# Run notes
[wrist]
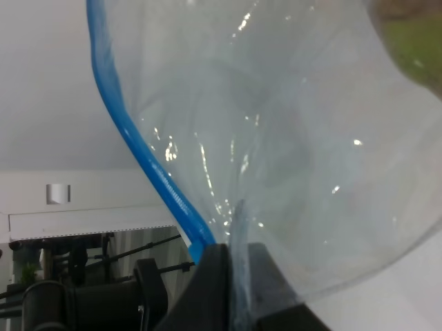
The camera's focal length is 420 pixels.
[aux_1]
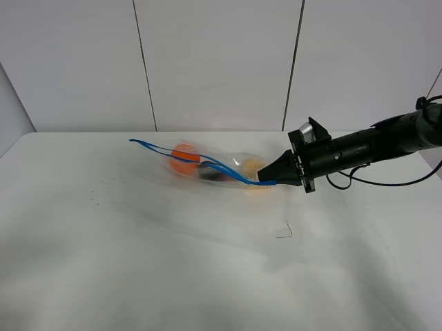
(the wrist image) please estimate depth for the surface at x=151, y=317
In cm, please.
Roughly 51.8 cm
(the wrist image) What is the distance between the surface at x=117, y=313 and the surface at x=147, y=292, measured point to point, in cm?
Roughly 4.3 cm
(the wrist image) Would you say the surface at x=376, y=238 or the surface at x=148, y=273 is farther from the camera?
The surface at x=148, y=273
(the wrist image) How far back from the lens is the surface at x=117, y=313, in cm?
Roughly 52.5 cm
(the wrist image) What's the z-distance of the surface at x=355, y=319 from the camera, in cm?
Roughly 26.9 cm
